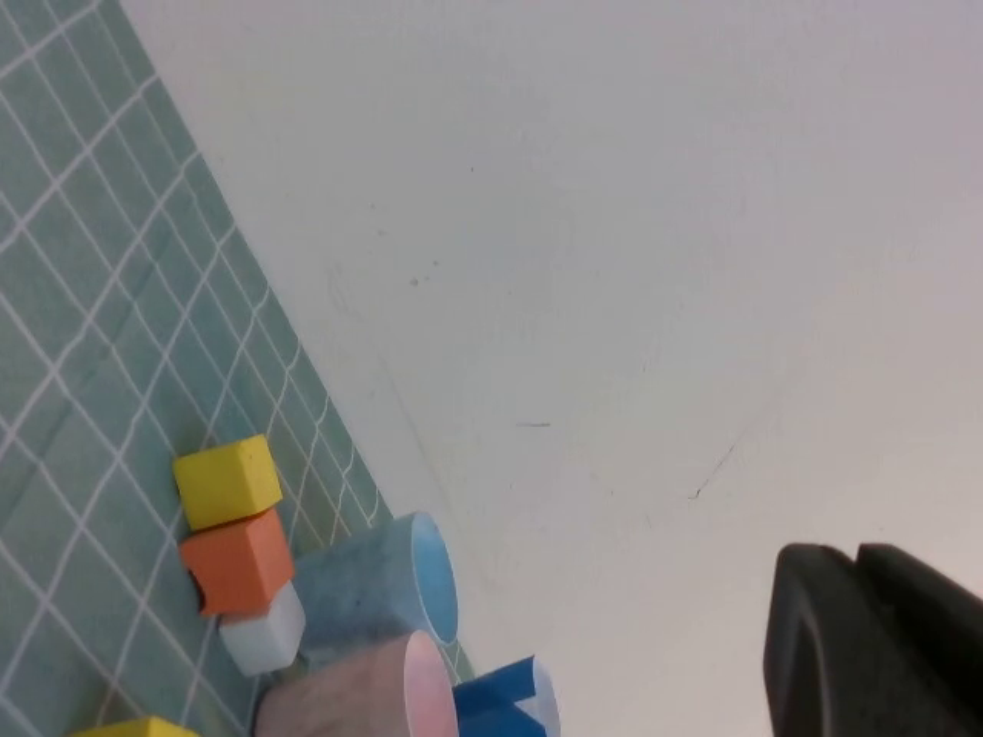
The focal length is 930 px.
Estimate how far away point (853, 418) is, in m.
0.71
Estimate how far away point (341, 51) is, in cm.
54.7
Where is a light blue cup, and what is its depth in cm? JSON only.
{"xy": [370, 590], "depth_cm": 49.9}
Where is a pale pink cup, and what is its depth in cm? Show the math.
Location: (390, 690)
Edge pixels: (284, 684), (449, 684)
Span in the image = 449 - 284 = 165 px
Physical span ≈ 8.4 cm
Depth = focal length × physical span / span in the image = 930 × 8.4 / 165 = 47.3 cm
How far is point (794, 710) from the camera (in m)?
0.11
